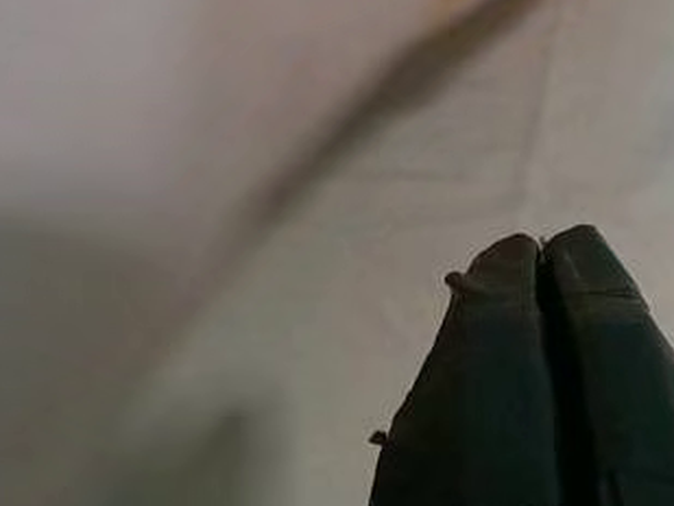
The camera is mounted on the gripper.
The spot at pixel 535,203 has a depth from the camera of 35 centimeters.
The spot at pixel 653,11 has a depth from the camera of 41 centimeters.
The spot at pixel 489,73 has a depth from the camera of 39 centimeters.
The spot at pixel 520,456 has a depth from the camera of 7 centimeters.
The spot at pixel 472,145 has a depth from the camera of 37 centimeters.
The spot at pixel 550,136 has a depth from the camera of 37 centimeters.
